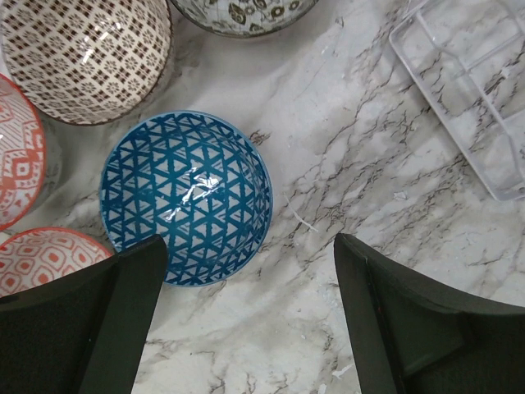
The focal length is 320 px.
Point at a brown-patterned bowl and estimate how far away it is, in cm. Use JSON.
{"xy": [239, 18], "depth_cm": 24.2}
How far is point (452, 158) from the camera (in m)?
0.25
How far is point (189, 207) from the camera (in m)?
0.26
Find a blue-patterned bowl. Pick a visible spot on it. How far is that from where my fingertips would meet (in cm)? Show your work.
Where the fingertips would meet: at (249, 241), depth: about 14.9 cm
Blue-patterned bowl: at (184, 180), depth: about 25.7 cm
Forward = object depth - fingertip depth = 25.7 - 14.9 = 10.8 cm
Right of the fingertips: about -5.7 cm
Down from the fingertips: about -3.5 cm
Total distance = sqrt(forward^2 + right^2 + down^2) = sqrt(10.8^2 + (-5.7)^2 + (-3.5)^2) = 12.7 cm
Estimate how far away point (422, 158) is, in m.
0.25
